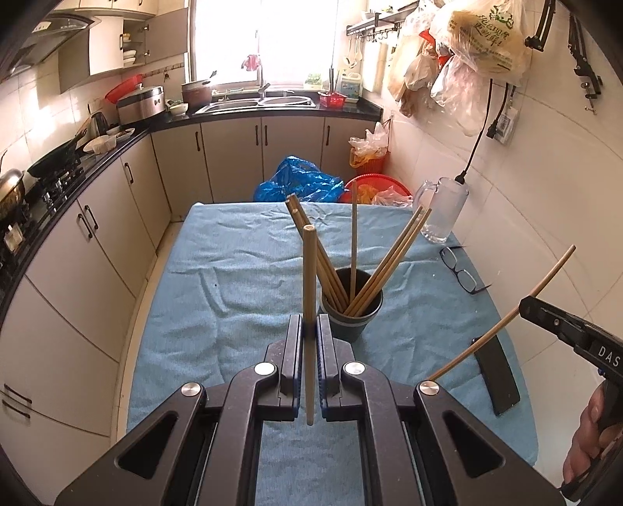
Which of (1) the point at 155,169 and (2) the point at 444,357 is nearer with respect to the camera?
(2) the point at 444,357

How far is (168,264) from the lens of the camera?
428 millimetres

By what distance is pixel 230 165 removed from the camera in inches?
53.36

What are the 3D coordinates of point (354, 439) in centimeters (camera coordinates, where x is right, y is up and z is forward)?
(5.9, -24.0, 24.9)

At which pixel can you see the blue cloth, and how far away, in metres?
(233, 272), 0.431 metres

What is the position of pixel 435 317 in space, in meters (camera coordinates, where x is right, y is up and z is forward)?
(0.232, -0.107, 0.392)

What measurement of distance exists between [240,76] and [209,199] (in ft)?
3.355

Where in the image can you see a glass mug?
[442, 210]

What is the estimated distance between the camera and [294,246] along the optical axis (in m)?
0.491

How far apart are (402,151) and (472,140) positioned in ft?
1.612

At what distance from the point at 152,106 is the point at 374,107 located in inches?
54.04

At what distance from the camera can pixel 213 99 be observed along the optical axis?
140.5cm

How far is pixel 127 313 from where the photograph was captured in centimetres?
96.2

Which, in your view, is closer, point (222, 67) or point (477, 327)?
point (477, 327)

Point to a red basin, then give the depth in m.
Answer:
(375, 182), 0.969 m

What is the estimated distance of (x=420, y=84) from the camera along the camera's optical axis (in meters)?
0.653

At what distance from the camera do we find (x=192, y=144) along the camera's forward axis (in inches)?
47.68

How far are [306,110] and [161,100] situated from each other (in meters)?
0.931

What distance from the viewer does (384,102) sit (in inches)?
44.54

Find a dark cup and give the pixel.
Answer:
[352, 311]

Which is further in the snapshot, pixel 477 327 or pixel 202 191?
pixel 202 191

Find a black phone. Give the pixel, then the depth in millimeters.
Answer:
[497,373], 298 millimeters
